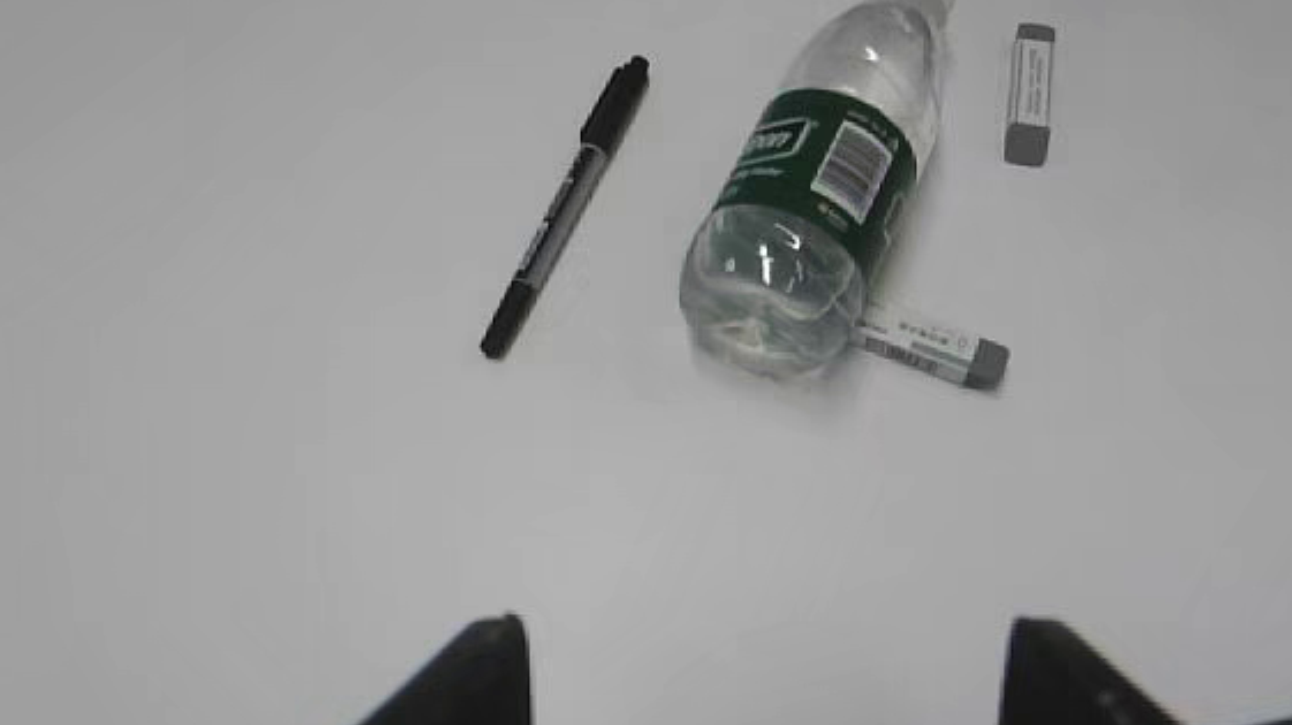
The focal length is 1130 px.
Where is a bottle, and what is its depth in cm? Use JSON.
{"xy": [791, 242], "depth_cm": 34.7}
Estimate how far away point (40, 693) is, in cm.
32.7
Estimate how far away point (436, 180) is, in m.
0.42
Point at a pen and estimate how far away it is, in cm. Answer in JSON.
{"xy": [611, 116], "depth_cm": 42.7}
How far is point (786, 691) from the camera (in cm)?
33.3
